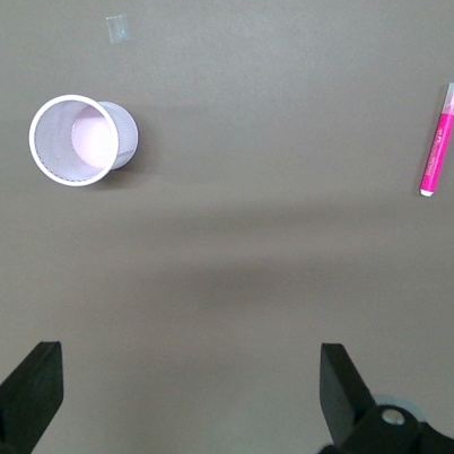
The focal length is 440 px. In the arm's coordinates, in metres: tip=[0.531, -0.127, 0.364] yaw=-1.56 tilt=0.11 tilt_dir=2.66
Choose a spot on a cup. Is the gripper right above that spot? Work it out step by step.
Cup: pixel (83, 138)
Where the gripper would land: (228, 181)
Gap right in the image ≈ -0.163 m
Gap up in the image ≈ 0.058 m
Image right, in the arm's axes = (cos(yaw), sin(yaw)) = (cos(-1.56), sin(-1.56)) = (0.011, -1.000)
Image up, in the arm's axes = (-sin(yaw), cos(yaw)) = (1.000, 0.011)
Move = gap right × image right + gap up × image up = -0.163 × (0.011, -1.000) + 0.058 × (1.000, 0.011) = (0.056, 0.164) m
Goal = tip + move = (0.531, -0.127) + (0.056, 0.164) = (0.587, 0.037) m
Distance to move = √(0.056² + 0.164²) = 0.173 m
Lined up (within 0.02 m)? 0.173 ≥ 0.02, so no
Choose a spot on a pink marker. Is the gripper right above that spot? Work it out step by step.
Pink marker: pixel (441, 140)
Where the gripper would land: (228, 181)
Gap right in the image ≈ 0.245 m
Gap up in the image ≈ 0.048 m
Image right, in the arm's axes = (cos(yaw), sin(yaw)) = (cos(-1.56), sin(-1.56)) = (0.011, -1.000)
Image up, in the arm's axes = (-sin(yaw), cos(yaw)) = (1.000, 0.011)
Move = gap right × image right + gap up × image up = 0.245 × (0.011, -1.000) + 0.048 × (1.000, 0.011) = (0.051, -0.244) m
Goal = tip + move = (0.531, -0.127) + (0.051, -0.244) = (0.582, -0.371) m
Distance to move = √(0.051² + (-0.244)²) = 0.249 m
Lined up (within 0.02 m)? 0.249 ≥ 0.02, so no
